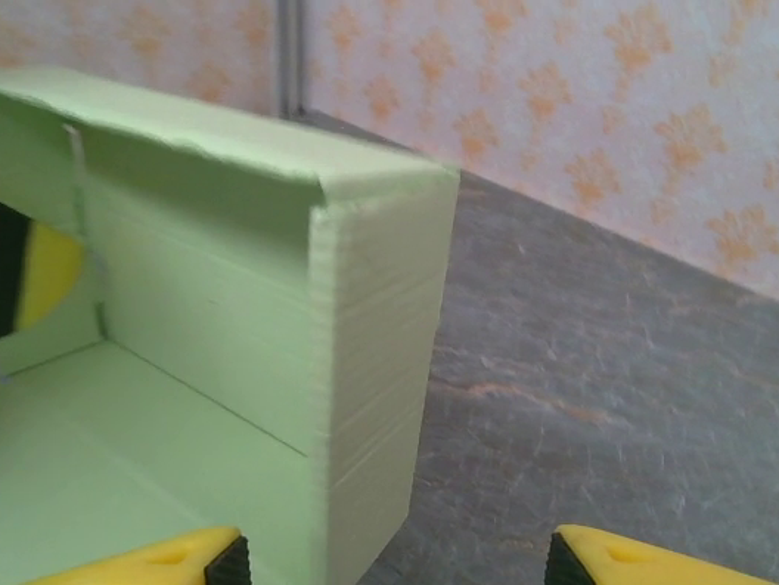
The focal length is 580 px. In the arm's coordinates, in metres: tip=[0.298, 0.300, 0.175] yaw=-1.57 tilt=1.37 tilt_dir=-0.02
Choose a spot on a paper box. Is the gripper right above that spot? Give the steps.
Paper box: at (229, 375)
Where the gripper would land: below the picture
Error right in the picture: about -0.053 m
Error up in the picture: about 0.095 m
Picture right, in the arm's axes = (cos(yaw), sin(yaw)) = (cos(-1.57), sin(-1.57)) = (0.001, -1.000)
Picture up, in the arm's axes = (-sin(yaw), cos(yaw)) = (1.000, 0.001)
Move = error right * picture right + error up * picture up = -0.053 * (0.001, -1.000) + 0.095 * (1.000, 0.001) = (0.095, 0.053) m
Goal = tip + move = (0.298, 0.300) + (0.095, 0.053) = (0.393, 0.353) m
Length of the move = sqrt(0.095^2 + 0.053^2) = 0.109 m
Lined up (within 0.02 m)? 0.109 >= 0.02, so no
